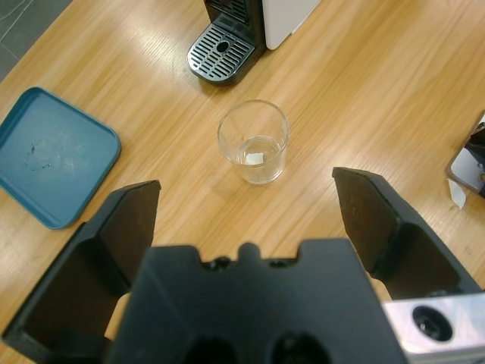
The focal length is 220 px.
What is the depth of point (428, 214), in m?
0.261
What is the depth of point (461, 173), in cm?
25.4
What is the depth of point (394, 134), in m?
0.283
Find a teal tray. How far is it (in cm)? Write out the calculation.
Pixel: (50, 165)
Endpoints: (19, 201), (79, 111)
Size in pixels = √((79 − 19)² + (201 − 111)²) = 108 px
Real size ≈ 17.1 cm
Distance = focal length × real size / size in pixels = 220 × 17.1 / 108 = 34.8 cm
